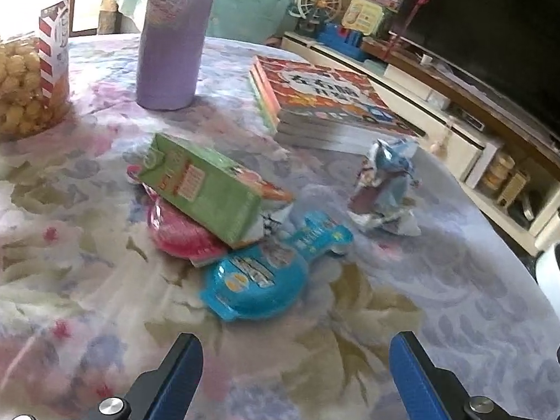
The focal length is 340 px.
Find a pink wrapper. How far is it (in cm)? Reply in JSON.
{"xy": [174, 234], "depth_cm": 17.9}
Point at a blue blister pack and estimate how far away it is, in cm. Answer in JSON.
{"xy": [272, 268], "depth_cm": 18.2}
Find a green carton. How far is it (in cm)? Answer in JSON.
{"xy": [201, 188], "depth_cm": 18.0}
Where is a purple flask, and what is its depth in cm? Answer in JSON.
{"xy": [181, 10], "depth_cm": 21.4}
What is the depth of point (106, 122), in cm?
25.4
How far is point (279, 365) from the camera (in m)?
0.16
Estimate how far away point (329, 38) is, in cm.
143.1
